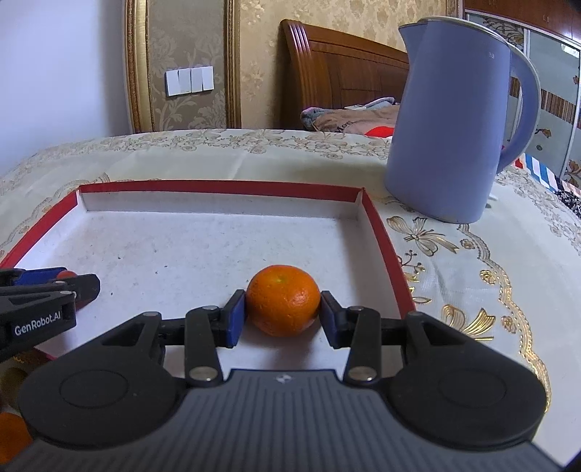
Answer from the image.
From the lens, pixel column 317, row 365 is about 14.2 cm away.
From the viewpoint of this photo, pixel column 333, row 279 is 19.8 cm away.
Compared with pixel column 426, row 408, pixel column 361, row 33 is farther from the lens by 117.6 cm.
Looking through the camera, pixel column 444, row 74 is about 21.3 cm away.
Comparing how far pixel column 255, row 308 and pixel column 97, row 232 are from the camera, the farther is pixel column 97, row 232.
